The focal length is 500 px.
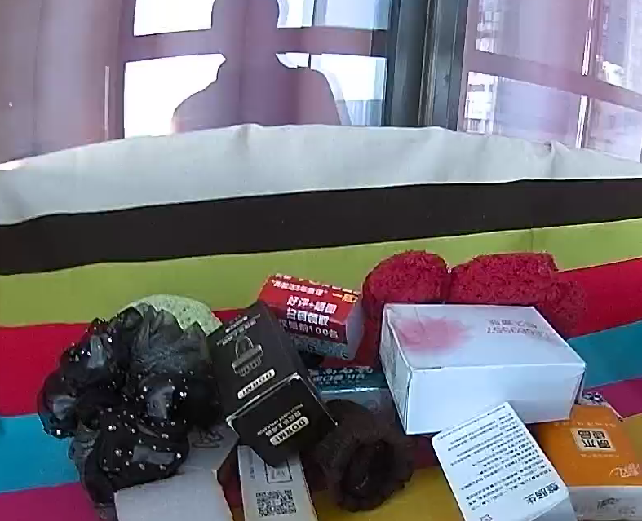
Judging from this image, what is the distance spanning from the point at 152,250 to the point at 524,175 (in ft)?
1.015

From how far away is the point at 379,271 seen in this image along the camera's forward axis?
0.271m

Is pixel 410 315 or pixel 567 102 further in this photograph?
pixel 567 102

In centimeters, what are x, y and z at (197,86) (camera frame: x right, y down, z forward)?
(-13.3, -18.5, 49.8)

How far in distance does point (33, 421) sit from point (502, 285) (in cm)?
29.5

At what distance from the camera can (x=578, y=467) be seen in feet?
0.630

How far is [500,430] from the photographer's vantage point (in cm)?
18.5

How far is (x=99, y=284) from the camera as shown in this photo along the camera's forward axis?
340 millimetres

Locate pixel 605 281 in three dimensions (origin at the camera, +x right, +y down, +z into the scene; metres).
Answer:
(0.266, 0.010, 0.424)

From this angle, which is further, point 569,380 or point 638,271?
point 638,271

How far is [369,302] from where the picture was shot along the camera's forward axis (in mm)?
279

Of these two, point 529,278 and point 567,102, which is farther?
point 567,102

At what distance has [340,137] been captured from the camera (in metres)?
0.387

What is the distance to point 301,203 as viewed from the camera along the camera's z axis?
38.1 centimetres

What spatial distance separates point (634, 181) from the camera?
1.452 ft

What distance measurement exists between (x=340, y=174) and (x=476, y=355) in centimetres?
21.7

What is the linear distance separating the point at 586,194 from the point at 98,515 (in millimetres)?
459
